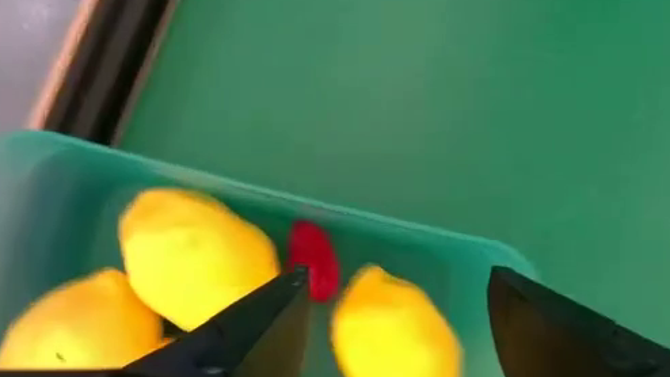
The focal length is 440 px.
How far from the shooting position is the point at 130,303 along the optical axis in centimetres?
16.0

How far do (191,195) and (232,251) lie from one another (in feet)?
0.09

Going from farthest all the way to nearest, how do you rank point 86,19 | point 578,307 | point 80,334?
1. point 86,19
2. point 80,334
3. point 578,307

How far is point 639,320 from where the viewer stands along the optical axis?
210mm

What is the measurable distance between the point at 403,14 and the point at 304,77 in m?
0.06

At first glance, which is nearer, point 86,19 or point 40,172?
point 40,172

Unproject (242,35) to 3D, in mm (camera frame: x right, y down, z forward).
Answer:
(-44, -73, 217)

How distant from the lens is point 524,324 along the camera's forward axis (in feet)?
0.27

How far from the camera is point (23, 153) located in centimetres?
15.4

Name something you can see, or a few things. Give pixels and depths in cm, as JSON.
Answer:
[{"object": "blurred yellow lemon", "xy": [393, 353], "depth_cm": 15.9}, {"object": "teal basket", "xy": [63, 162], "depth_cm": 16.7}, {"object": "lemons", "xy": [190, 248], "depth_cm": 15.4}]

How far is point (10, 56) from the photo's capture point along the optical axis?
0.21m

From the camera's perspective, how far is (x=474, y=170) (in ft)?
0.70

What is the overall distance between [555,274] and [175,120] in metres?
0.20

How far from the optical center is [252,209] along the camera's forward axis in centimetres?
20.6

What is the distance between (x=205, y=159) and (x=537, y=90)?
168 millimetres

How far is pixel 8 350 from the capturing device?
155 millimetres

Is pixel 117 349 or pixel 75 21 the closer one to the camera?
pixel 117 349

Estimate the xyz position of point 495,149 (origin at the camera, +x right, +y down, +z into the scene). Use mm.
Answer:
(81, -19, 216)
